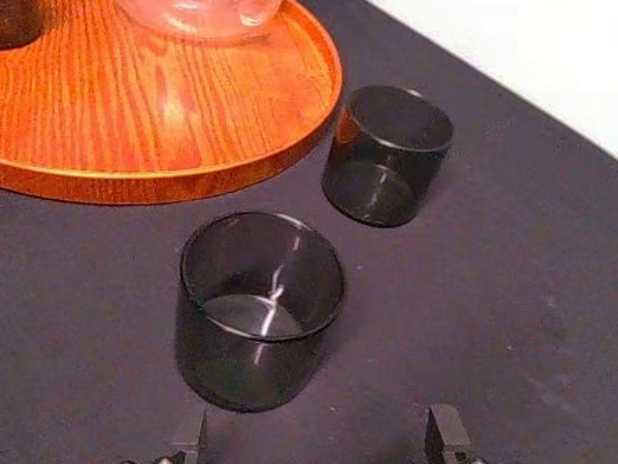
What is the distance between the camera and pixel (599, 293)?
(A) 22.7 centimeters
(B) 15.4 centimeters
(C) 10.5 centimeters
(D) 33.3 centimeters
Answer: D
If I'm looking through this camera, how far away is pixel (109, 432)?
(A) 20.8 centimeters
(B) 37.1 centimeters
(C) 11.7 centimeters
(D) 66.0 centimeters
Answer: A
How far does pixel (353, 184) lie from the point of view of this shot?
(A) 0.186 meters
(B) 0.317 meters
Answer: B
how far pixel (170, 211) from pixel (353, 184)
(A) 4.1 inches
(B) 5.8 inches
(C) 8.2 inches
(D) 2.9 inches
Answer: A
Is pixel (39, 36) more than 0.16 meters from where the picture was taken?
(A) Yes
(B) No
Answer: A
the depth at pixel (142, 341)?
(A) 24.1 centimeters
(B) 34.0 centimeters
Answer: A
